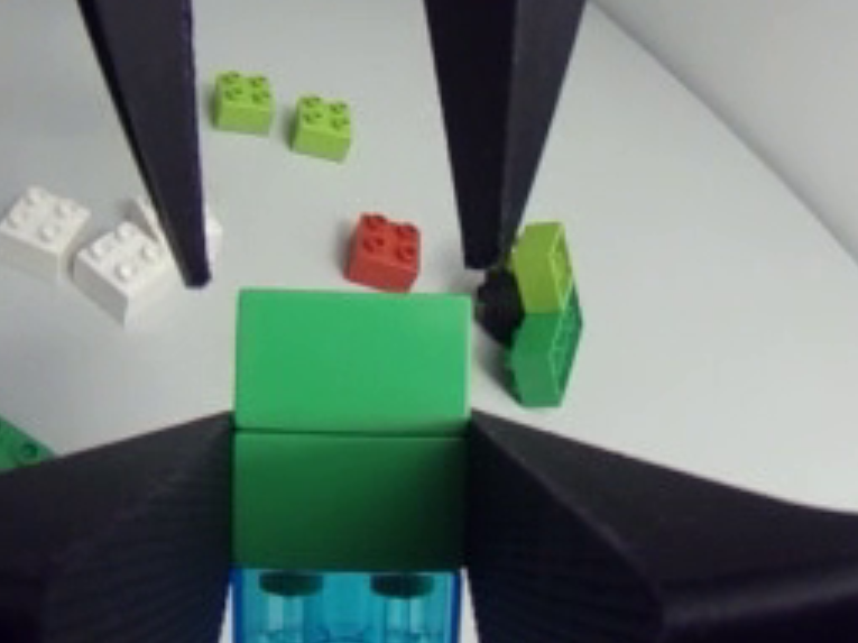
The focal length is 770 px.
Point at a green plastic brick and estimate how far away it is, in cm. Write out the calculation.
Location: (348, 355)
Edge pixels: (236, 360), (465, 365)
Apparent size = √((465 − 236)² + (365 − 360)²) = 229 px
True size ≈ 3.0 cm
Distance from the camera = focal length × true size / apparent size = 770 × 3.0 / 229 = 10.1 cm
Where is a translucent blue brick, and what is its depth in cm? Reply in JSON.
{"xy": [341, 634], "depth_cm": 9.2}
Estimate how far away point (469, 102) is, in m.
0.126
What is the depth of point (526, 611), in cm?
6.6
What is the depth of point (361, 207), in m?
0.417
